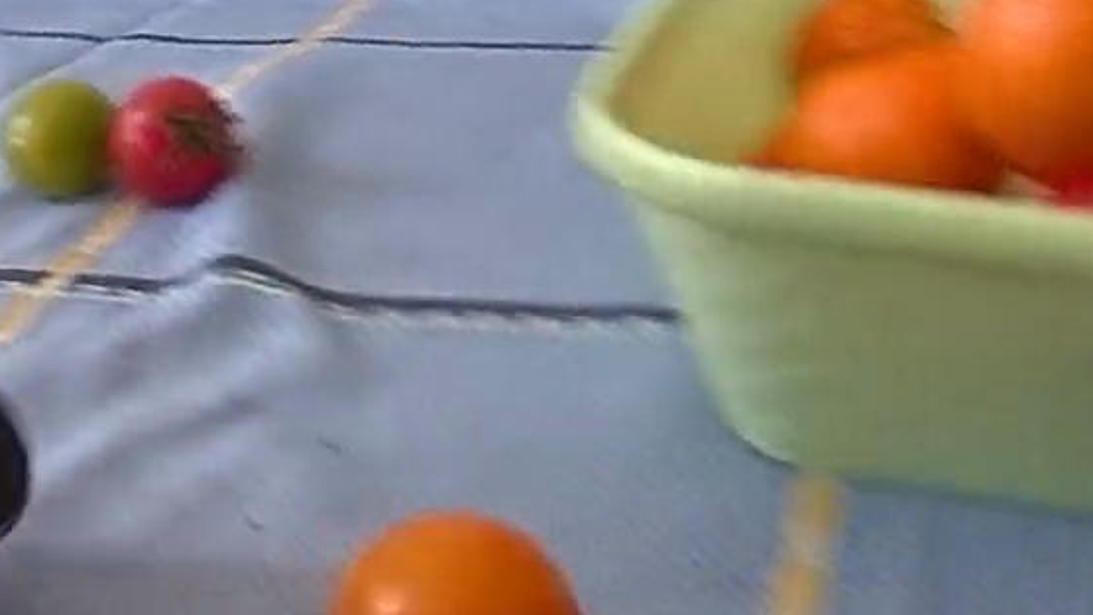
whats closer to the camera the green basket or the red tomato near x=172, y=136 The green basket
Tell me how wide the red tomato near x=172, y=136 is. About 28 mm
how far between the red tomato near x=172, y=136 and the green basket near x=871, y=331 About 168 mm
